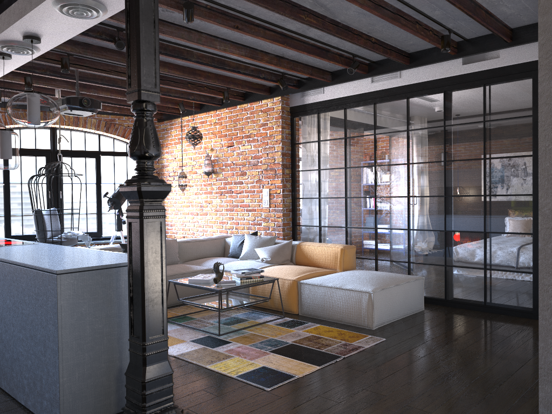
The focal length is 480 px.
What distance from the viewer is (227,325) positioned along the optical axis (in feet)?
14.7

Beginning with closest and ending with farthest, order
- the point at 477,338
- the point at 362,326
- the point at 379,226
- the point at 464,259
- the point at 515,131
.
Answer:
1. the point at 477,338
2. the point at 362,326
3. the point at 515,131
4. the point at 464,259
5. the point at 379,226

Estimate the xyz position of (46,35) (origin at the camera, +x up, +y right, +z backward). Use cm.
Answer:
(129, -170, -353)

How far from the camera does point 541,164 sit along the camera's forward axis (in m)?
1.08

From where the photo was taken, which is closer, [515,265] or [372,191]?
[515,265]

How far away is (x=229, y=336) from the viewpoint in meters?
4.12

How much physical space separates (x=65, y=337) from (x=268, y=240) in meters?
3.82

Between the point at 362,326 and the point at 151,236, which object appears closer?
the point at 151,236

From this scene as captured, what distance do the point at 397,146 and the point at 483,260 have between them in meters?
1.57

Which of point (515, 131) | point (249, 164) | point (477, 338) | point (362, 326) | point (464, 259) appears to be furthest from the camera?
point (249, 164)

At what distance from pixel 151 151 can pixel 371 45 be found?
2.95 metres

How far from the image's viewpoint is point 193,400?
2.82 metres

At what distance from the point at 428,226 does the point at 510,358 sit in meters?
2.03

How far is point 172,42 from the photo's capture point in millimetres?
4645

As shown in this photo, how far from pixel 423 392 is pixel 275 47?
138 inches

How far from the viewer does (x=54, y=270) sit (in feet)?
7.89

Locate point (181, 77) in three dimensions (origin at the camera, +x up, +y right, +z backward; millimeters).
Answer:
(1654, -1172, -5957)

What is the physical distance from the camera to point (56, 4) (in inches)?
115

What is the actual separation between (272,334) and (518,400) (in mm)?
1988

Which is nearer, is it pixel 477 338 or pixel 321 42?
pixel 477 338

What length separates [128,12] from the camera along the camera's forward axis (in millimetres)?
2429

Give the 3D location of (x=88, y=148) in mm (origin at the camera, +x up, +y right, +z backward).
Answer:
(5553, -16890, -43102)

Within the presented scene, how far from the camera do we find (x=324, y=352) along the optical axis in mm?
3635
